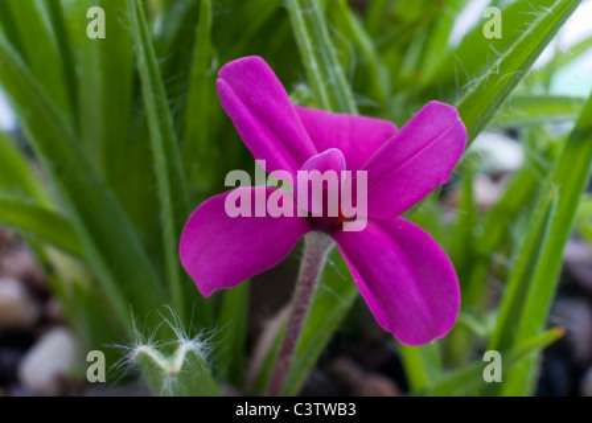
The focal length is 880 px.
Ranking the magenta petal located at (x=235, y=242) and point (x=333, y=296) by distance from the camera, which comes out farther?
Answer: Point (x=333, y=296)
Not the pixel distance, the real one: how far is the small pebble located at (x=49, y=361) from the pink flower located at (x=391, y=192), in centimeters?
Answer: ~9.3 cm
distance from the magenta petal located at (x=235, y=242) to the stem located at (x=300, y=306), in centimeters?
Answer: ~2.1 cm
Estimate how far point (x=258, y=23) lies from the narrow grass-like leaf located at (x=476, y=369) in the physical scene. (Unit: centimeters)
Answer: ~5.9 cm
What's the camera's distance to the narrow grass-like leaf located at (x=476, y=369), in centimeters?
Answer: ~11.1 cm
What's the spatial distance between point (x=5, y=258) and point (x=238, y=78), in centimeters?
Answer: ~12.7 cm
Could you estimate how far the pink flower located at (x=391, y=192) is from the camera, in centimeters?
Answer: ~8.5 cm
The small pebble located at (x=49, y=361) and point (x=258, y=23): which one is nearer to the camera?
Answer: Point (x=258, y=23)
